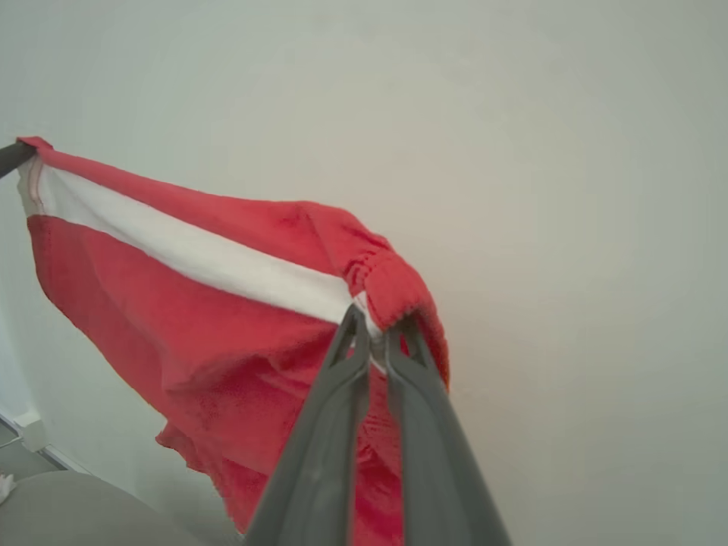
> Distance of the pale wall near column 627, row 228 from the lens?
24.1 centimeters
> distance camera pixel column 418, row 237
33.1 centimeters
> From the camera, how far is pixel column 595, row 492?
26.8 centimeters
